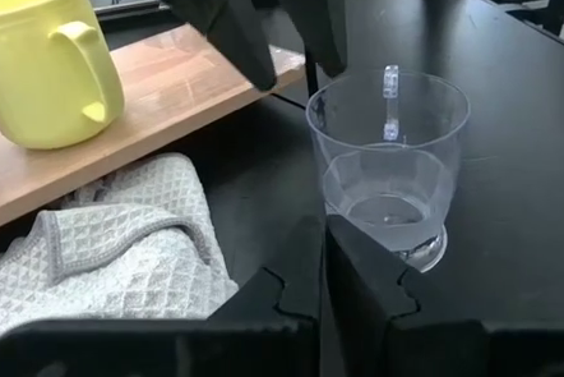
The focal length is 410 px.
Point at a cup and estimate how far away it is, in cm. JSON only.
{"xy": [388, 115], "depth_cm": 23.3}
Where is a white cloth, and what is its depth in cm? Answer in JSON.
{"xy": [116, 257], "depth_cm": 21.9}
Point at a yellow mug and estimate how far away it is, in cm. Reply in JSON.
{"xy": [19, 33], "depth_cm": 22.5}
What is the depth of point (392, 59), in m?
0.433
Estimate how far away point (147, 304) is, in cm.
16.5
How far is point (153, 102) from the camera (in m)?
0.323
